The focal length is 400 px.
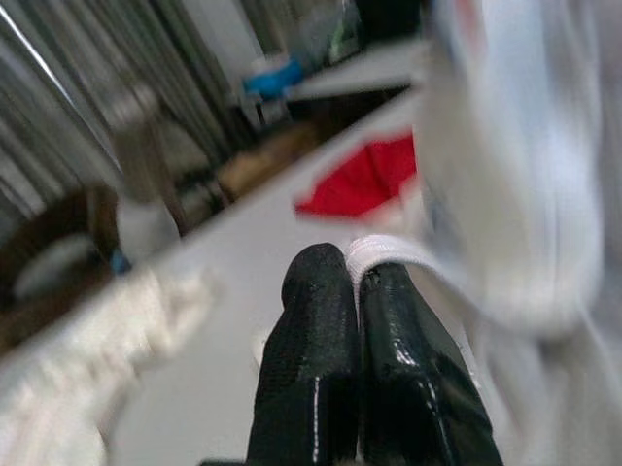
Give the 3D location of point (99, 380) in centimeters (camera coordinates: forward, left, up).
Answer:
(39.1, 21.4, -14.7)

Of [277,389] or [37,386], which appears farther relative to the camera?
[37,386]

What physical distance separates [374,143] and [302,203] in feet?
0.423

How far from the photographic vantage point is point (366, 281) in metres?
0.076

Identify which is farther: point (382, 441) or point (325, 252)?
point (325, 252)

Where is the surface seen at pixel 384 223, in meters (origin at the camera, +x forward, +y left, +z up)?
(0.418, -0.075, 0.010)

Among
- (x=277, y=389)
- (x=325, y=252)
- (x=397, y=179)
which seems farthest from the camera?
(x=397, y=179)

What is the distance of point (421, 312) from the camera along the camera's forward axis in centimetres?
6.7

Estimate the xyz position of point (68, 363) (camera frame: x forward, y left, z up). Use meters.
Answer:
(0.428, 0.269, -0.143)

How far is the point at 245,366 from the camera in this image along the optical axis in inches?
13.40

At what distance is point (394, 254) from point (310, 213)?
43.5cm

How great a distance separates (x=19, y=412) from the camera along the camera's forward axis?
401 mm

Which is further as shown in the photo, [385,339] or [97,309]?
[97,309]

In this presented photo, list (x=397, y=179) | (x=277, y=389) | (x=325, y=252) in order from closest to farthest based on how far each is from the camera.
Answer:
(x=277, y=389), (x=325, y=252), (x=397, y=179)

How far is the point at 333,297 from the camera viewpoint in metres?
0.069

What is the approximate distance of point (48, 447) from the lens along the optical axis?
1.105 ft

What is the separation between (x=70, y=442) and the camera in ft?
1.080

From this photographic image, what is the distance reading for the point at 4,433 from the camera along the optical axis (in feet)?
1.255

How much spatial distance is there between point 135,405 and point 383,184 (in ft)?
1.134

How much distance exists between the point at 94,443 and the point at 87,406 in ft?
0.155

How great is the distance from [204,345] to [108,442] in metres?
0.111

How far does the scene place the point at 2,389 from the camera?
1.566 feet

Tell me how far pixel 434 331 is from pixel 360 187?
446 millimetres
